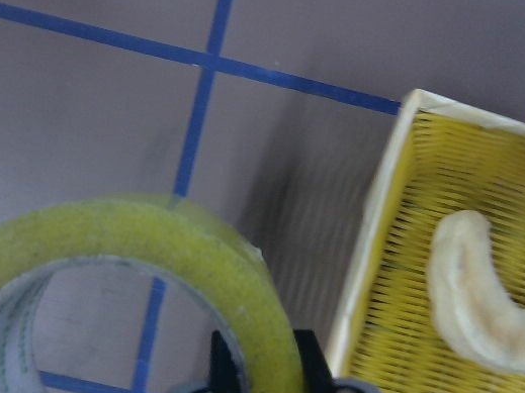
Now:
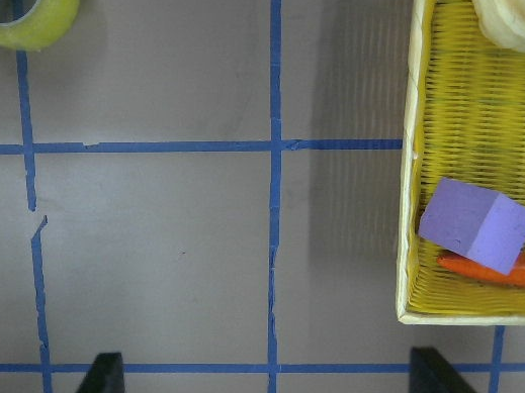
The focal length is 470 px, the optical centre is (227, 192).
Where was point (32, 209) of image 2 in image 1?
out of view
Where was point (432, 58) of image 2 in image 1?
[365, 333]
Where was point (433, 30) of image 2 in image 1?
[372, 299]
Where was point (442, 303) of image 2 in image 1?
out of view
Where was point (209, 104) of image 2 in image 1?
[54, 323]
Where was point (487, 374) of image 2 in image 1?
out of view
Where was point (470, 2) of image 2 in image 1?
[425, 275]
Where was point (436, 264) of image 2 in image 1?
out of view
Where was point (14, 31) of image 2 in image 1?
out of view
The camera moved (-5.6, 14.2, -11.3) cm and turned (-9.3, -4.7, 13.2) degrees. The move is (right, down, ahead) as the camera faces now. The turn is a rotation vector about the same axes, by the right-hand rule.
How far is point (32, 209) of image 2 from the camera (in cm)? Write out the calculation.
Match in image 1: out of view, so can't triangulate
Depth by eye ~ 47.2 cm
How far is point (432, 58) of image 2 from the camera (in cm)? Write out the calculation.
Match in image 1: (365, 333)
Lens distortion: small
Corrected for the turn = (365, 333) rotated by (9.3, 4.7, -13.2) degrees = (423, 217)
Parallax in y = 217 - 58 = 159 px
Pixels from centre = 217 - 192 = 25 px
Depth = (focal length * move down - pixels from centre * move ahead) / parallax = (470 * 14.2 - 25 * (-11.3)) / 159 = (6674 - (-282.5)) / 159 = 6956.5 / 159 = 43.8 cm
